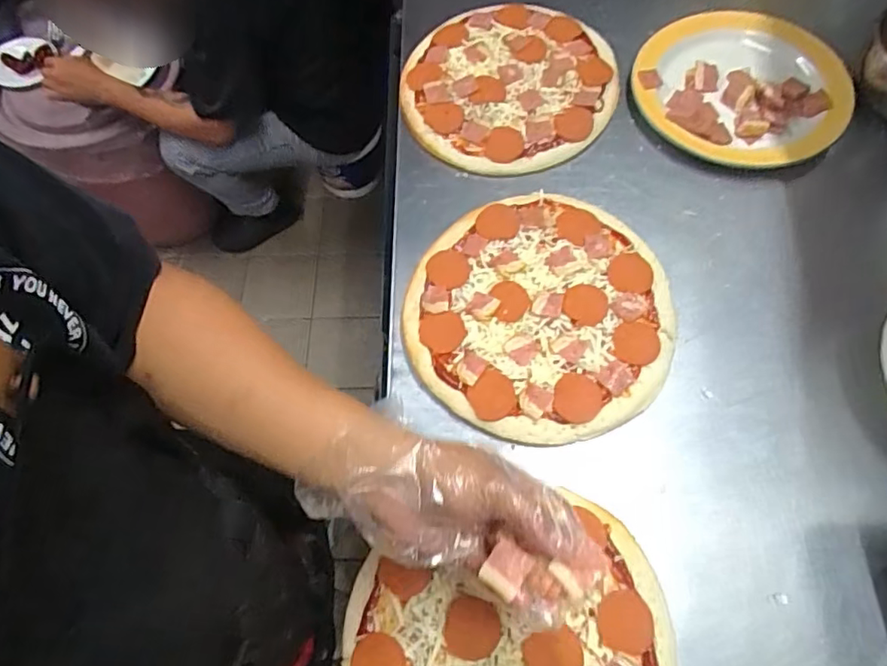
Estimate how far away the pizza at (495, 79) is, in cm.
68.6
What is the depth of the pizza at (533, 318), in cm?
56.4
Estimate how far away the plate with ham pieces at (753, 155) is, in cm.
67.4
